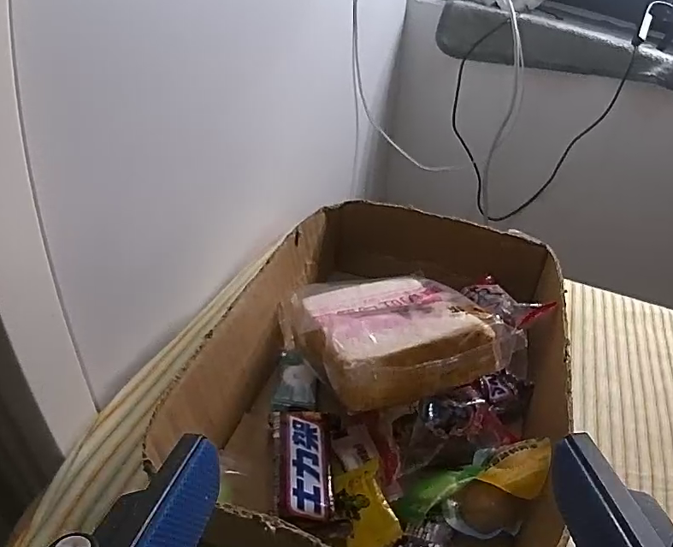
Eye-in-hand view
depth to the point at (585, 172): 685 mm.
depth gap the point at (141, 246) vs the point at (393, 403): 51 mm.
the point at (263, 323) observed depth: 301 mm.
the point at (398, 391) depth from viewpoint: 241 mm.
dist the point at (398, 391) to the point at (585, 172): 586 mm.
depth order the point at (385, 240) vs the point at (115, 41) - farther: The point at (385, 240).
the point at (263, 323) to the point at (385, 240) dist: 132 mm.
